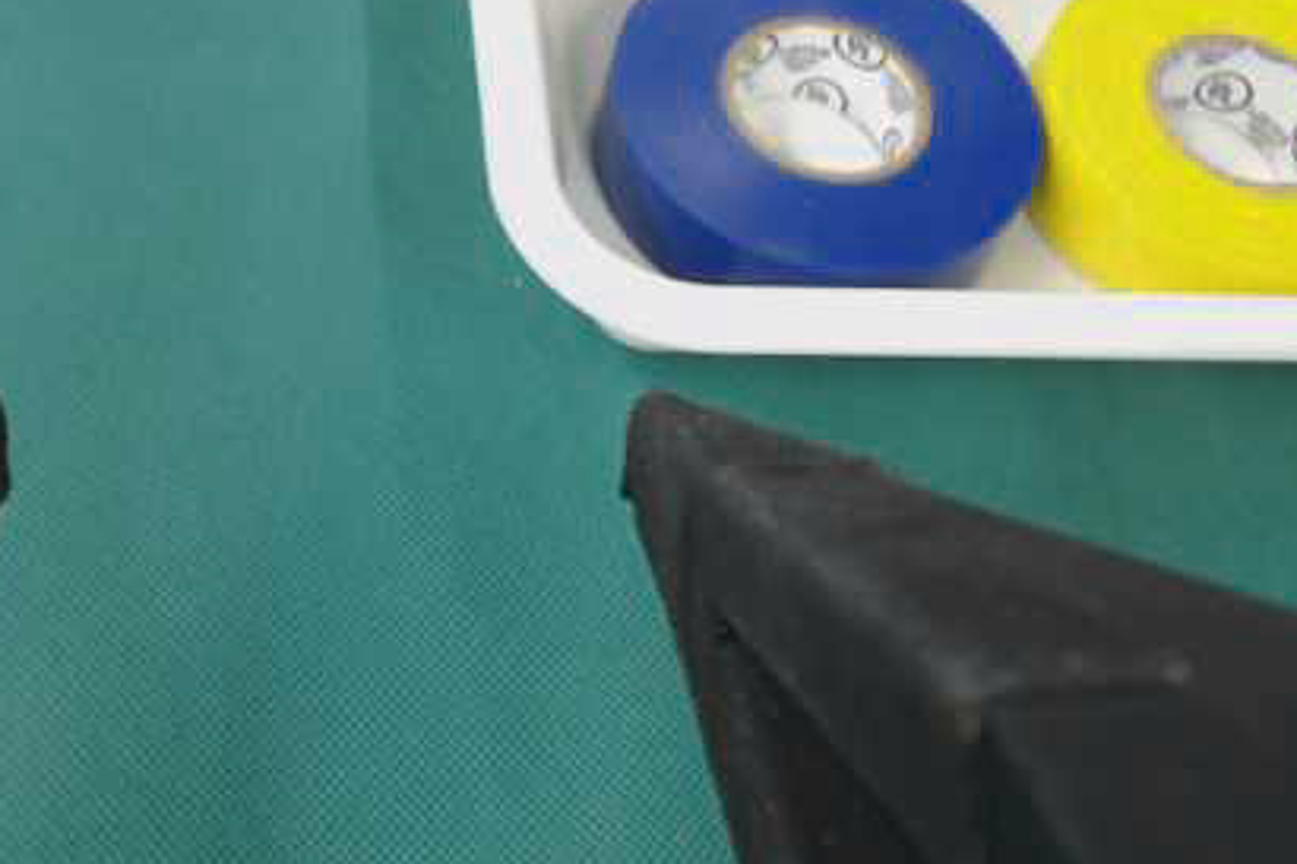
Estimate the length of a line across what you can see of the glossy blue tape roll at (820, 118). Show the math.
True size: about 7.7 cm
Edges: (602, 112), (1036, 112)
Size in pixels = 1036 - 602 = 434 px
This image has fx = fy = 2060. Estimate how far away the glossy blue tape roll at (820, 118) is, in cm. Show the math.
Depth = focal length * true size / size in pixels = 2060 * 7.7 / 434 = 36.5 cm
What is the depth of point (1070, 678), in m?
0.09
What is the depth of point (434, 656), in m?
0.31
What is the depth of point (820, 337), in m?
0.31
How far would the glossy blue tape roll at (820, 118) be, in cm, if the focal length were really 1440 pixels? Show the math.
Depth = focal length * true size / size in pixels = 1440 * 7.7 / 434 = 25.5 cm
